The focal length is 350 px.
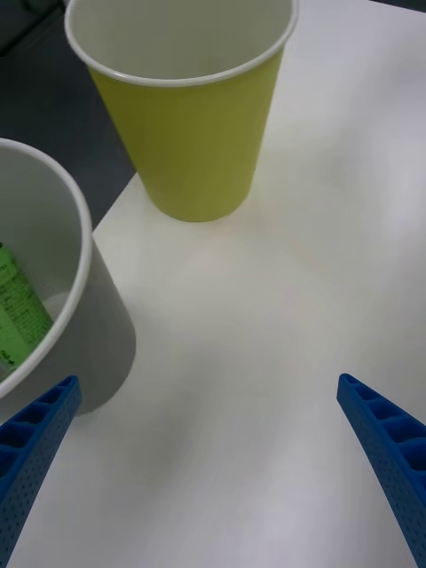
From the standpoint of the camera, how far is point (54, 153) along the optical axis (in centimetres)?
151.1

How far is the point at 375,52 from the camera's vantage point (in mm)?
624

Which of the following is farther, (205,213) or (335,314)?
(205,213)

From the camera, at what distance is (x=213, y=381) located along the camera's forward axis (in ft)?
1.31

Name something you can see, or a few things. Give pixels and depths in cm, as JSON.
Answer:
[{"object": "gray bin", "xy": [105, 349], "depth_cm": 29.6}, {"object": "green bin", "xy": [190, 133], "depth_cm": 32.5}]

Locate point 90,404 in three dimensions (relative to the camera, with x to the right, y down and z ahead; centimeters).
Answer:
(-12.5, 12.1, 35.5)

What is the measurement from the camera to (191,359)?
0.41 m

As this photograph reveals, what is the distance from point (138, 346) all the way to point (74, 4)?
13.76 inches

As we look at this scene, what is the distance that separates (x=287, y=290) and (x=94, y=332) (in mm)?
261

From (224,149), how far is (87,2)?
18.9cm

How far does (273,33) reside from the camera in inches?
13.40

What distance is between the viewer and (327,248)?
0.46 meters

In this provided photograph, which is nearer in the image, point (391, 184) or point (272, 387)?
point (272, 387)

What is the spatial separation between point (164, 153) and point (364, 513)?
0.41m

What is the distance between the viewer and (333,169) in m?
0.52

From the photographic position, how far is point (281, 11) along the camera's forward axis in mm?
321

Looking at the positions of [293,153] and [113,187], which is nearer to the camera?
[293,153]

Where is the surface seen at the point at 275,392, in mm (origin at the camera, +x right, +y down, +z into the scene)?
(72, 121, 393)
